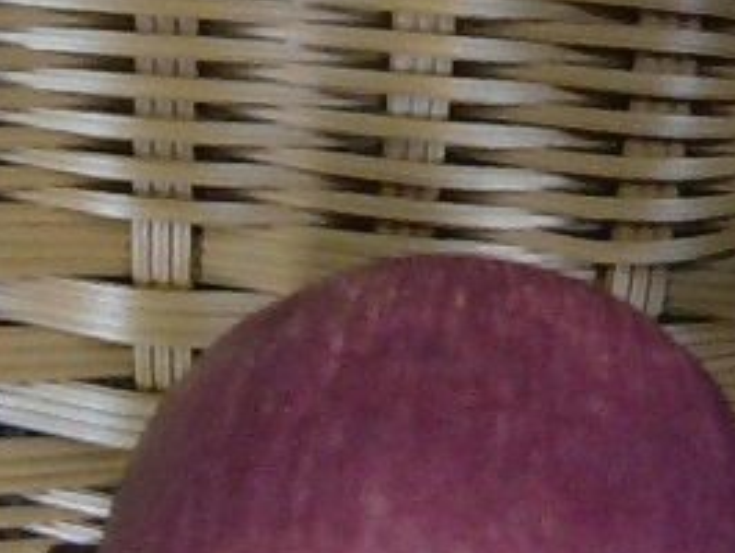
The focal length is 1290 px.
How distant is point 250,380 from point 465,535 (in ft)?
0.102

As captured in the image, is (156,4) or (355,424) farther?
(156,4)

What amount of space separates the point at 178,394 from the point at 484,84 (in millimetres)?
60

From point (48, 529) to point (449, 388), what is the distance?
3.49 inches

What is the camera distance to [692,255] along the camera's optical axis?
18.6cm

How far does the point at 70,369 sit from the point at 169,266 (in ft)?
0.068

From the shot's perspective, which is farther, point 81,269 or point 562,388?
point 81,269

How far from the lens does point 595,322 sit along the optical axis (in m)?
0.140

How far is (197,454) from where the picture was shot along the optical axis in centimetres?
13.1

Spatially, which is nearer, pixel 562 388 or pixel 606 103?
pixel 562 388

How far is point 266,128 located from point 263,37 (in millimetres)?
12

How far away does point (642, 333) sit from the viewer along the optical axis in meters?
0.143

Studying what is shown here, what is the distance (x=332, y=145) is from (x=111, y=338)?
0.041 metres

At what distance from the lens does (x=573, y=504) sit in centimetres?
11.8

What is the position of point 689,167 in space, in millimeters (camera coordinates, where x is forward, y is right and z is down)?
(180, 45, -15)

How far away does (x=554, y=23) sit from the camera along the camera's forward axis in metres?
0.171

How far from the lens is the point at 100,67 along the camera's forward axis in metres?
0.167

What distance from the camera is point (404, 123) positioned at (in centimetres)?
17.2

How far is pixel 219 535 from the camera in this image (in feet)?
0.396

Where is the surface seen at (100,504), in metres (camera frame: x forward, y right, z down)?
(0.190, -0.039, 0.033)

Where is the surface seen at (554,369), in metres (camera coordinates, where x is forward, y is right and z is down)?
(0.131, 0.019, 0.009)
